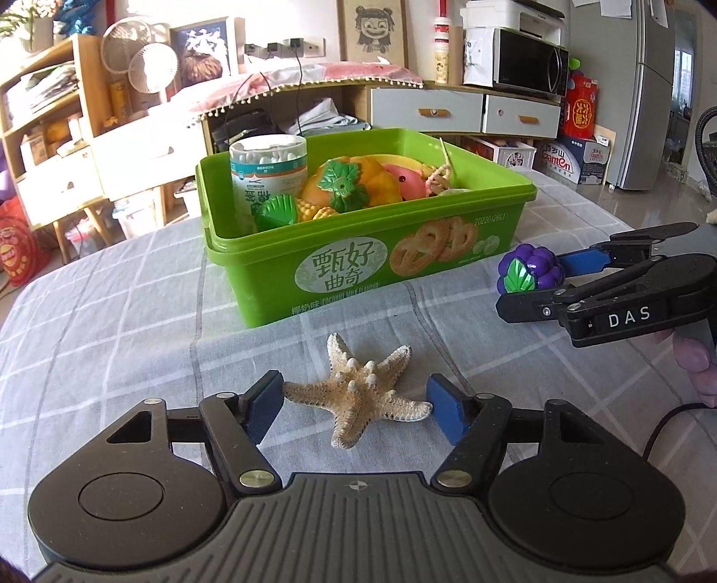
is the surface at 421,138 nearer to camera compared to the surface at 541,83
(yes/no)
yes
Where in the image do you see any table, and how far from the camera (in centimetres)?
111,324, 21.6 cm
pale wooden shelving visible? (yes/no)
yes
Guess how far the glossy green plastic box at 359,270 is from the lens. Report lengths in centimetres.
21.1 cm
